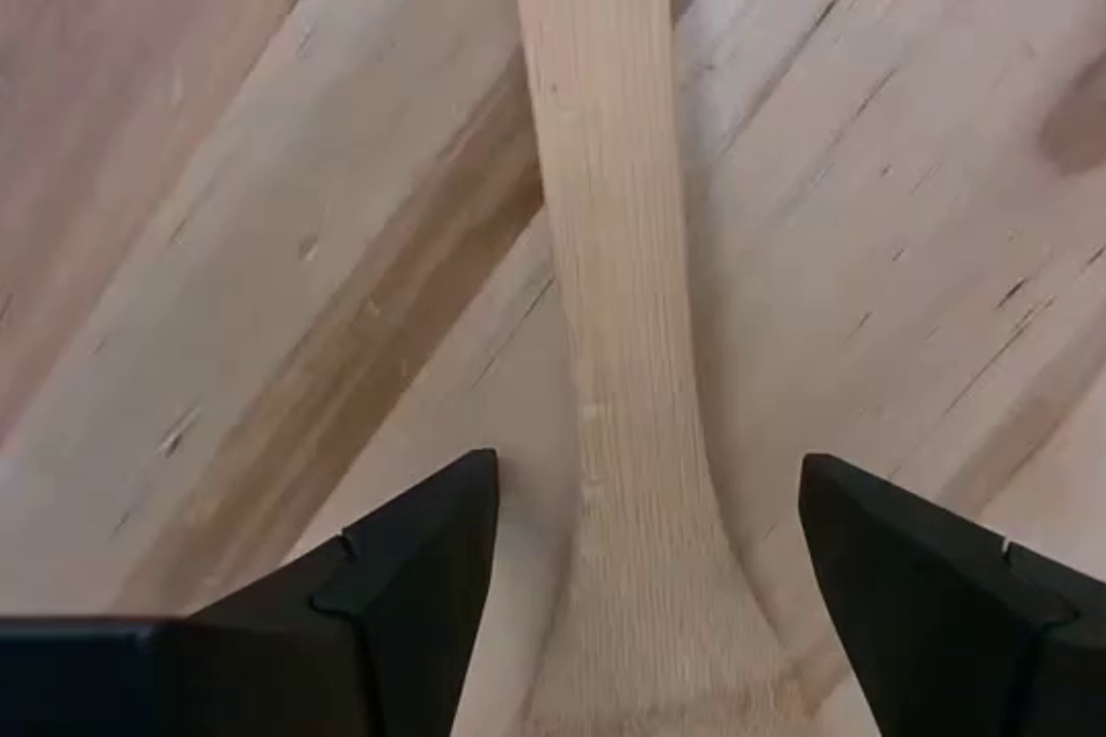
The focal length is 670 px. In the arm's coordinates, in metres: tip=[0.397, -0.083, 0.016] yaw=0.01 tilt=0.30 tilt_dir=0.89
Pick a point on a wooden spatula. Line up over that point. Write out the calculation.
Wooden spatula: at (622, 350)
Spot straight below the gripper: (646, 488)
Gap right in the picture ≈ -0.006 m
Gap up in the picture ≈ 0.023 m
Picture right, in the arm's axes = (cos(yaw), sin(yaw)) = (cos(0.01), sin(0.01)) = (1.000, 0.010)
Picture up, in the arm's axes = (-sin(yaw), cos(yaw)) = (-0.010, 1.000)
Move = gap right × picture right + gap up × picture up = -0.006 × (1.000, 0.010) + 0.023 × (-0.010, 1.000) = (-0.006, 0.023) m
Goal = tip + move = (0.397, -0.083) + (-0.006, 0.023) = (0.391, -0.060) m
Length of the move = √((-0.006)² + 0.023²) = 0.024 m
Lined up before the move (within 0.02 m)? 0.024 ≥ 0.02, so no
